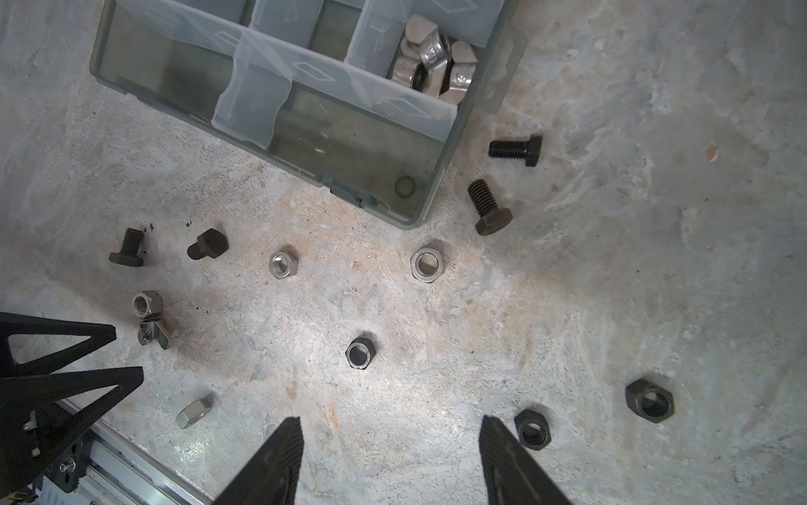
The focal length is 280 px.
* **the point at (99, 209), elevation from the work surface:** 0.0 centimetres.
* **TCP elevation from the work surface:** 13.1 centimetres.
